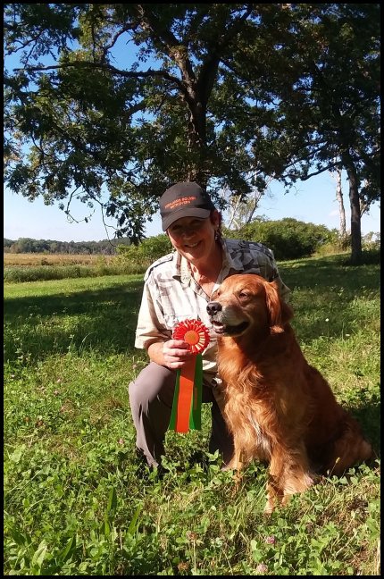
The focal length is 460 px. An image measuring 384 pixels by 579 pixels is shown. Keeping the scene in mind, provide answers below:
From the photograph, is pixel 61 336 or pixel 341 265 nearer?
pixel 61 336

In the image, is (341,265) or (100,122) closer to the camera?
(100,122)

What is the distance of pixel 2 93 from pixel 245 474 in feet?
8.41

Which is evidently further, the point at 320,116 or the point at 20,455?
the point at 320,116

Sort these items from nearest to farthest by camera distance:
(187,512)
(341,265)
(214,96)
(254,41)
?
(187,512) < (254,41) < (214,96) < (341,265)

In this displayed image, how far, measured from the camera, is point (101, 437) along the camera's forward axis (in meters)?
3.13

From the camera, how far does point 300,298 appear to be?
8453 millimetres

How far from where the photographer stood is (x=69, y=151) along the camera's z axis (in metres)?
8.19

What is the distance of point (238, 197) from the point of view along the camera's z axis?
44.4ft

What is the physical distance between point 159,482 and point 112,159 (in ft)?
23.1

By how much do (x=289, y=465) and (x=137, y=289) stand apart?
10086 millimetres

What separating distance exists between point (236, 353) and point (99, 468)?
3.39 feet

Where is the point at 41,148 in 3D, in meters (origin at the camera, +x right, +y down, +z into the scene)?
(-2.78, -2.60, 8.51)

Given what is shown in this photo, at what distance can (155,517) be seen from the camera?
7.47ft

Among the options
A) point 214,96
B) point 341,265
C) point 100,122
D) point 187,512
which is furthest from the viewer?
point 341,265

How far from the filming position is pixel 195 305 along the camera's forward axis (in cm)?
291

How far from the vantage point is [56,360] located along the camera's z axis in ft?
15.8

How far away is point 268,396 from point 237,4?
7.99 m

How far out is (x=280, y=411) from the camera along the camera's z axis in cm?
254

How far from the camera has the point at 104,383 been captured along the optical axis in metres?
4.09

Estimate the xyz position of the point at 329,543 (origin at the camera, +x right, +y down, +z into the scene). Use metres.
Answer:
(0.62, 1.16, 2.10)

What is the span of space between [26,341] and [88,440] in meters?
2.95

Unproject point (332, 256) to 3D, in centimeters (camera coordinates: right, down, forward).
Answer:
(649, -150, 2125)
